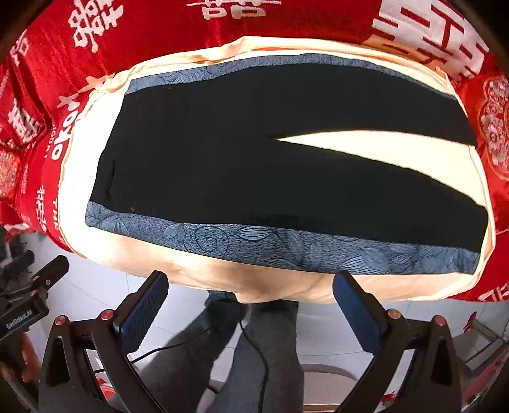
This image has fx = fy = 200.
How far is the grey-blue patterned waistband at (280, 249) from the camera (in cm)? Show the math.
Physical span ≈ 5.5 cm
Edge pixels: (278, 267), (283, 228)
Apparent span = √((283 − 278)² + (267 − 228)²) = 39 px
Depth = focal length × physical span / apparent span = 200 × 5.5 / 39 = 28.2 cm
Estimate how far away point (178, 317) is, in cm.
89.0
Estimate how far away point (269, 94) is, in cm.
27.1
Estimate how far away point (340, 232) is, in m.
0.245
